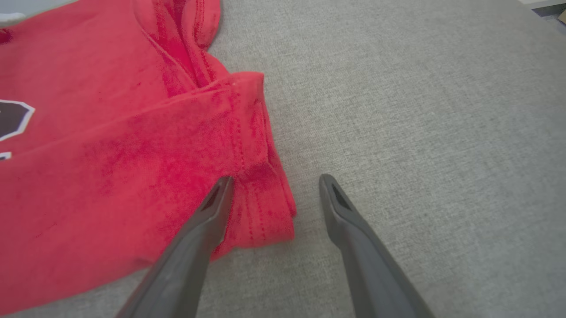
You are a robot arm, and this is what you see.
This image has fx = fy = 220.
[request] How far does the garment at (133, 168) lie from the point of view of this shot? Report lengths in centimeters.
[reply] 11.4
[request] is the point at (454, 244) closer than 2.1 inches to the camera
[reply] No
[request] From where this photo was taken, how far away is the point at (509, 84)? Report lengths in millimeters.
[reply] 133
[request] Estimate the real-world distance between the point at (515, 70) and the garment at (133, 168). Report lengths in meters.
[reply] 0.247
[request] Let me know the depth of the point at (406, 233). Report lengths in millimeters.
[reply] 102
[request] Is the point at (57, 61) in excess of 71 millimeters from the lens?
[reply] Yes
